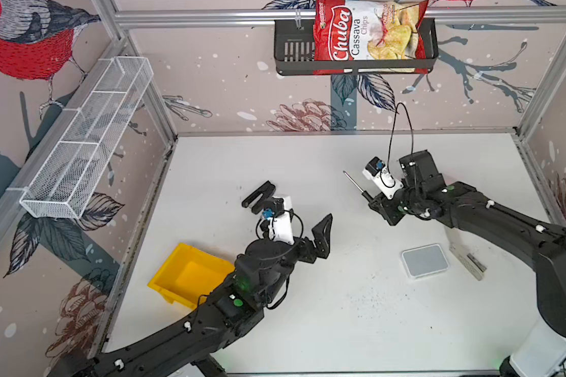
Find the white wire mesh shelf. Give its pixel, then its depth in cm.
(58, 185), 71.0 cm
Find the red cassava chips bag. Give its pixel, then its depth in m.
(345, 29), 0.890 m
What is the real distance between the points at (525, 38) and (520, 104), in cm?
24.6
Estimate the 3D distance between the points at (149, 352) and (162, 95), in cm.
86.6
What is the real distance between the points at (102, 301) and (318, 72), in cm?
78.2
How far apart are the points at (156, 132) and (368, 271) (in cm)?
80.9
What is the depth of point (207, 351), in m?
0.556
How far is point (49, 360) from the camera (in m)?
0.746
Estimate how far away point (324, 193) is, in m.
1.080
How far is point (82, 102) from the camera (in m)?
0.801
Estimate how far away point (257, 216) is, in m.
1.026
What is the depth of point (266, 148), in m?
1.249
